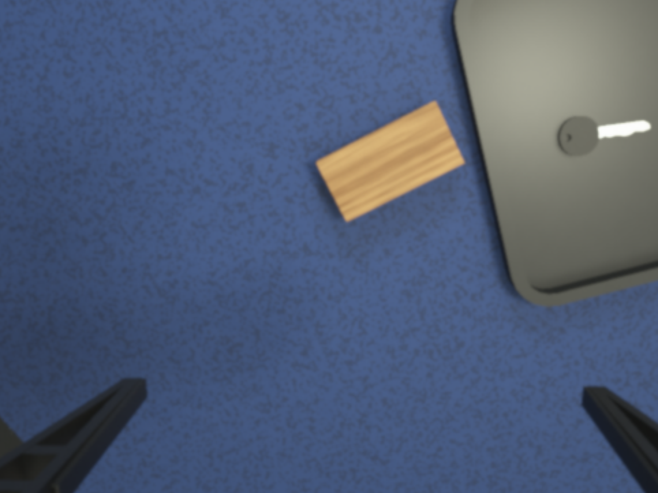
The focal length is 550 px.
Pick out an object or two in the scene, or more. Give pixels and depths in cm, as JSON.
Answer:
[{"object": "tray", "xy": [610, 67], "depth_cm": 29.4}, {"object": "block", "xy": [391, 161], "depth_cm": 29.6}, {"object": "key", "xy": [590, 134], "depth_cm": 29.9}]

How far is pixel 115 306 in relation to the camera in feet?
1.125

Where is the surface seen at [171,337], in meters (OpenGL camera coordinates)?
(-0.096, -0.056, -0.346)

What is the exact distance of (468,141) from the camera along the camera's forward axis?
310mm

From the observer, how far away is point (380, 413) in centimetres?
35.0

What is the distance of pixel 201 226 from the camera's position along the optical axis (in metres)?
0.329

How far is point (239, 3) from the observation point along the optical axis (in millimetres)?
300

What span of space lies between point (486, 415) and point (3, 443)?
53.7cm

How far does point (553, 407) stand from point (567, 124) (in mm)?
175

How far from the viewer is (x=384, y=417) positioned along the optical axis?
351 mm

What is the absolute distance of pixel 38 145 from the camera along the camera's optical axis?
0.323m

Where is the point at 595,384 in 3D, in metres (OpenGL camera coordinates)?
(0.167, -0.086, -0.339)

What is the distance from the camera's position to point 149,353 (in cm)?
34.9
